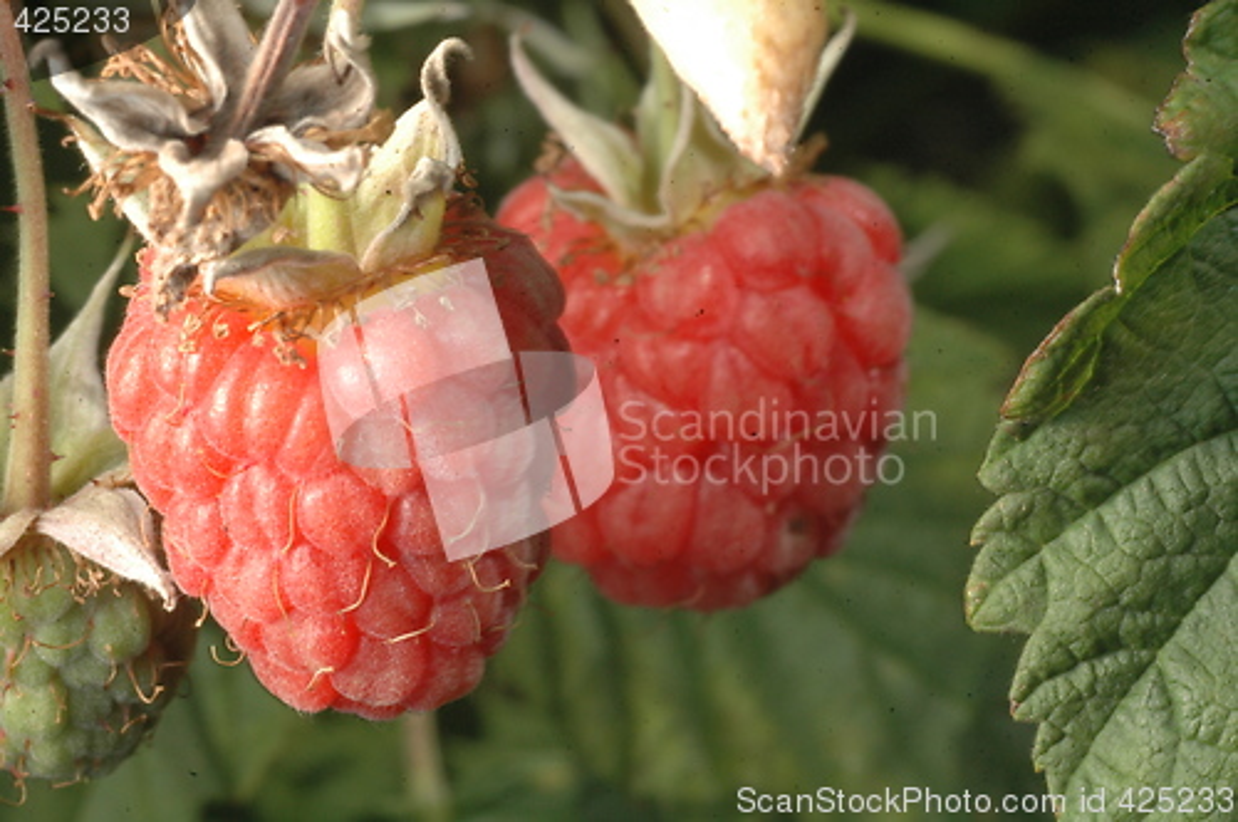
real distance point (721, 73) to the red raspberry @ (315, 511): 1 in
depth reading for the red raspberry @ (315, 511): 4 in
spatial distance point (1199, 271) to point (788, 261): 1 in
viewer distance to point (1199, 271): 4 in
